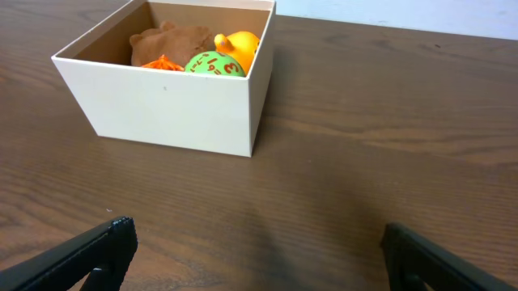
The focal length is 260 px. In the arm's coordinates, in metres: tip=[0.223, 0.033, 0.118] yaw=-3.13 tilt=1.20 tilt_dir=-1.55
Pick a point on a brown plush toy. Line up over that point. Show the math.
Brown plush toy: pixel (171, 40)
Going straight down, the gripper lands: below the picture
Gap right in the picture ≈ -0.106 m
Gap up in the picture ≈ 0.269 m
Picture right, in the arm's axes = (cos(yaw), sin(yaw)) = (cos(-3.13), sin(-3.13)) = (-1.000, -0.012)
Picture up, in the arm's axes = (-sin(yaw), cos(yaw)) = (0.012, -1.000)
Move = gap right × picture right + gap up × picture up = -0.106 × (-1.000, -0.012) + 0.269 × (0.012, -1.000) = (0.109, -0.268) m
Target = tip + move = (0.223, 0.033) + (0.109, -0.268) = (0.332, -0.235) m
Length of the move = √(0.109² + (-0.268)²) = 0.289 m
Already lined up (within 0.02 m)? 0.289 ≥ 0.02, so no
